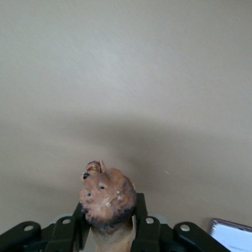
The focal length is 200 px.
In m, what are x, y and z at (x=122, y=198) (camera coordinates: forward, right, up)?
(0.116, -0.002, -0.041)

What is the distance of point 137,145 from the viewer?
278 millimetres

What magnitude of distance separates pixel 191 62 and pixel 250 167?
16.6 cm

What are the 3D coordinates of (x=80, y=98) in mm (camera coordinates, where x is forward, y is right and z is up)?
(270, -60, 36)

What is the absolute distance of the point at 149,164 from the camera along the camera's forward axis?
28.2 centimetres

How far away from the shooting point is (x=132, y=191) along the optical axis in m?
0.127

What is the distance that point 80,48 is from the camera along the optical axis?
260 millimetres

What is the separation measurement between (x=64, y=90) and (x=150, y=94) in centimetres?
11.4

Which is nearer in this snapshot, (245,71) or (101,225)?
(101,225)

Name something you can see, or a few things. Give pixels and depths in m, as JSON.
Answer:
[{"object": "lion statue", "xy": [107, 196], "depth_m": 0.112}]

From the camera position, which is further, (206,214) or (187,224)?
(206,214)

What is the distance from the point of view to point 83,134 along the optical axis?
277mm

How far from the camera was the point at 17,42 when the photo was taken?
260mm

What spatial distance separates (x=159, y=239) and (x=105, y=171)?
4.7 cm

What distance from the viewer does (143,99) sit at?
269 millimetres

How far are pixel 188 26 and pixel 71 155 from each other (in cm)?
22.7

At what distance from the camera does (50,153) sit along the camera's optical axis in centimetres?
28.1

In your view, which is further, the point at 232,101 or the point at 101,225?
the point at 232,101
